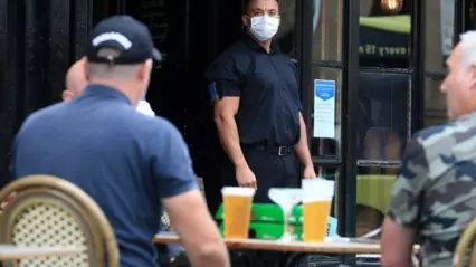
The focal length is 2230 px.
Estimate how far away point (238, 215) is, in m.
7.902
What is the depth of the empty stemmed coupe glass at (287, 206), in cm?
796.1
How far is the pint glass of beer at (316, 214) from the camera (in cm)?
787.5
